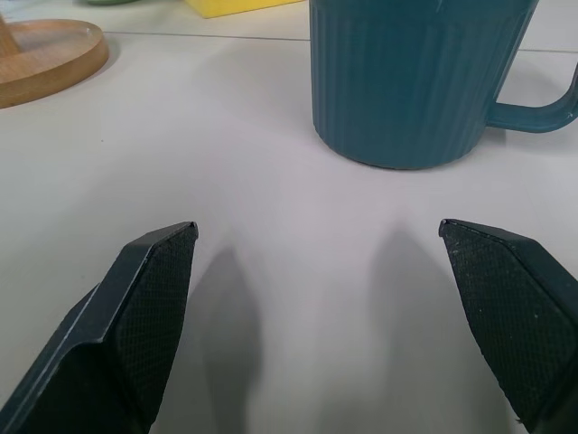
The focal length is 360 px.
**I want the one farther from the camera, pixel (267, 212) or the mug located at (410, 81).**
Pixel (267, 212) is further.

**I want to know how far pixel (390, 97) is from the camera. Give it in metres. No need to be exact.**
About 0.12 metres.

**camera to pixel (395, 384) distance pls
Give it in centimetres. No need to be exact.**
It's about 9 centimetres away.

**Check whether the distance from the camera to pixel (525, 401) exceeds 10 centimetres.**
no

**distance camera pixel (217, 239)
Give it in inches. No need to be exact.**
Around 5 inches.

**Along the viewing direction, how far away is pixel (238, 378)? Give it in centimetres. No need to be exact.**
The depth is 9 centimetres.

